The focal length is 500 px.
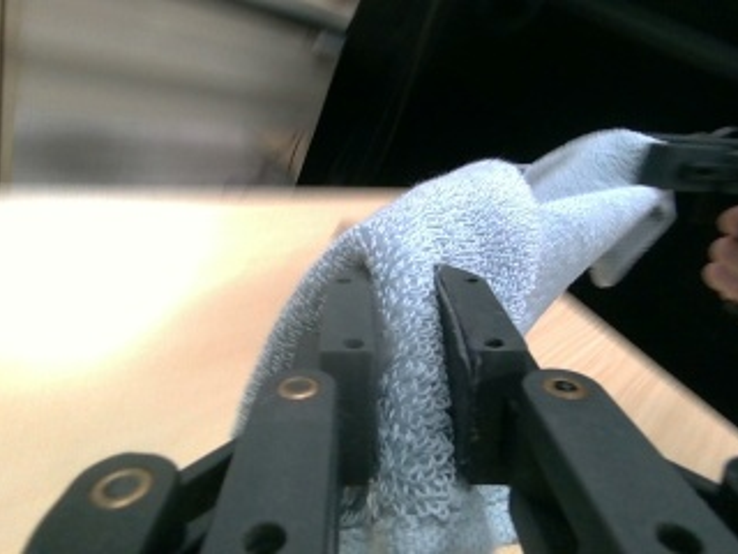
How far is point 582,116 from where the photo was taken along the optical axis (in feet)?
4.113

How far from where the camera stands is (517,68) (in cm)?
134.3

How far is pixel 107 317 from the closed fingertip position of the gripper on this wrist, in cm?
27.3

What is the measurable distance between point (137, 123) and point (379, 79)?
2.466 ft

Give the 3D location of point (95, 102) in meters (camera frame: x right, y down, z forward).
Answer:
(-0.774, -0.493, 1.387)

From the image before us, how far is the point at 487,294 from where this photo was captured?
92 millimetres

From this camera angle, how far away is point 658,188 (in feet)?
0.858

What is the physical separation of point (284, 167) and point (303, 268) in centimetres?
183.7

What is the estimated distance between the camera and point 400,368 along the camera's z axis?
9.0 centimetres

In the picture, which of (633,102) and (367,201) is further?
(633,102)

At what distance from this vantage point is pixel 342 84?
149.1 cm

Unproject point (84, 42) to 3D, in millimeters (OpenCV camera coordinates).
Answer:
(-739, -607, 1268)

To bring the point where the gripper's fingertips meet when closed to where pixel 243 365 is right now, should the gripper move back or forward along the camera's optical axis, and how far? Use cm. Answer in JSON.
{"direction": "forward", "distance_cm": 22.3}

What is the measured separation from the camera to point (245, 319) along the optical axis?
37.5cm

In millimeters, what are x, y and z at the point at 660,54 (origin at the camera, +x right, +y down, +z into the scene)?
(647, -494, 1121)

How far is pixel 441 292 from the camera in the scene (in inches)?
3.73

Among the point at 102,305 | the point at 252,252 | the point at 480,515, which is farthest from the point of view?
the point at 252,252

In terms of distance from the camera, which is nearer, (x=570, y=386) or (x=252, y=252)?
(x=570, y=386)

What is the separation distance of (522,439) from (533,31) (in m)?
1.451

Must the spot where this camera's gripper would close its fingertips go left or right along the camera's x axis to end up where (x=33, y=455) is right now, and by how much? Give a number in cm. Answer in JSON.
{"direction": "left", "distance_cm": 16.8}

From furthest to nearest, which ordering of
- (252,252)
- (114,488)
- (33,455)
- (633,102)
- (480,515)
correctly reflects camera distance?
(633,102)
(252,252)
(33,455)
(480,515)
(114,488)

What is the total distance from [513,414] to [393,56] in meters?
1.523

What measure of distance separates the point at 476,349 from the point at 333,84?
5.053 feet

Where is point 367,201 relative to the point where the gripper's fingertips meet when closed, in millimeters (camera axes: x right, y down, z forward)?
(-9, -104, 530)

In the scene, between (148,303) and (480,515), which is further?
(148,303)

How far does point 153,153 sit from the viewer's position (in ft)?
5.862

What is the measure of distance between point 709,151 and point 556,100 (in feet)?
3.733
